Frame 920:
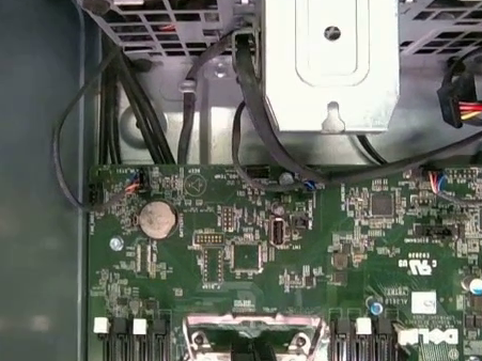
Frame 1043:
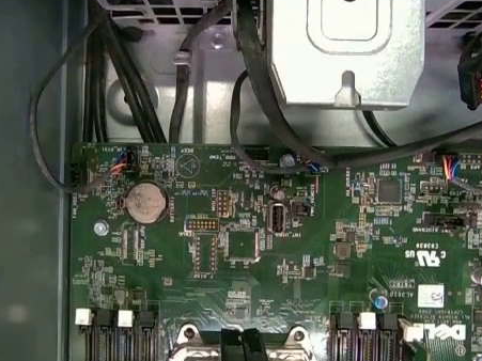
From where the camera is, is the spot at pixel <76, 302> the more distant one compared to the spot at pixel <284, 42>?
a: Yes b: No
a
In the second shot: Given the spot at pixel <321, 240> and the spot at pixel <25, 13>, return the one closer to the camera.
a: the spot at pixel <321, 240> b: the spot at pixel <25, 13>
b
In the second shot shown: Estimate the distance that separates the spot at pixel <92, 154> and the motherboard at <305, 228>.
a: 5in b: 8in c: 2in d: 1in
a
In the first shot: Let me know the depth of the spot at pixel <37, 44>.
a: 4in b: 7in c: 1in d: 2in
b
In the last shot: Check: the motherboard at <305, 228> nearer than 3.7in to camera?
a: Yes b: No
b
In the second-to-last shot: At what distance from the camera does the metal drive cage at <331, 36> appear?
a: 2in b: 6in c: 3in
b
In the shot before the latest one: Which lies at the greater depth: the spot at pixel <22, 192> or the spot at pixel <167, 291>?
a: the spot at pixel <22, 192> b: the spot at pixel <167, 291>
b
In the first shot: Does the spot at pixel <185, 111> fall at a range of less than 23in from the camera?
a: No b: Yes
b
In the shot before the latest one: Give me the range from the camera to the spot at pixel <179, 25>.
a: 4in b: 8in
b
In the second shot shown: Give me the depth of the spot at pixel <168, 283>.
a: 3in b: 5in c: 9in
c
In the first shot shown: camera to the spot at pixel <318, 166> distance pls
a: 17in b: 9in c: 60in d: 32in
b
